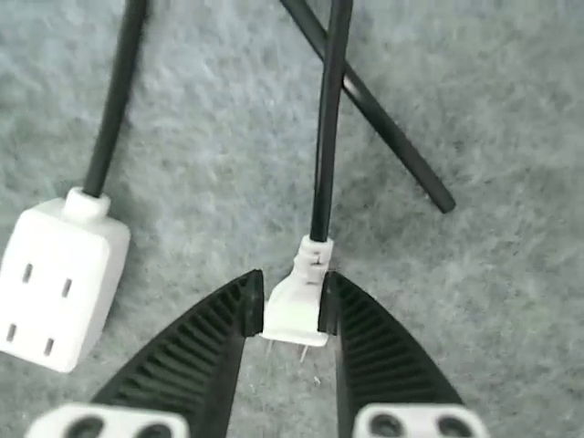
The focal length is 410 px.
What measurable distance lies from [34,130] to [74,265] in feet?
0.146

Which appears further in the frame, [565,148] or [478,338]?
[478,338]

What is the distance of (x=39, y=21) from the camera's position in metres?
0.117

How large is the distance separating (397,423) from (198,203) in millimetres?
89

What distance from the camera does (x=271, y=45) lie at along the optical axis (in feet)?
0.389

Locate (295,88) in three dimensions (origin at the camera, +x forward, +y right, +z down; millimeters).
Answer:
(122, -2, -39)

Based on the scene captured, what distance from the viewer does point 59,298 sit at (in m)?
0.123

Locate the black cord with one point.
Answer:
[325,119]

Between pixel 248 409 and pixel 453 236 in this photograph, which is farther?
pixel 248 409

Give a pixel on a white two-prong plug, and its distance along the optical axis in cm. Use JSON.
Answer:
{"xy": [295, 311], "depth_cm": 13.1}

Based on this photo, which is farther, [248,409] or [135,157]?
[248,409]

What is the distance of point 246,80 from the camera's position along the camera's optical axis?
0.122 meters

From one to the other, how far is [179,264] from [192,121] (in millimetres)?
49

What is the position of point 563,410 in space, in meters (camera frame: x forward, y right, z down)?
(0.160, 0.102, 0.075)

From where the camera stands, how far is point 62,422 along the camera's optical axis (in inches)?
2.77

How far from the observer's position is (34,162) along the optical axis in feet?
0.427

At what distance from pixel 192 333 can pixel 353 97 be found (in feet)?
0.255

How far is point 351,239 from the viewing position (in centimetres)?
13.8

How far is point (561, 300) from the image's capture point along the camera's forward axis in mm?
144
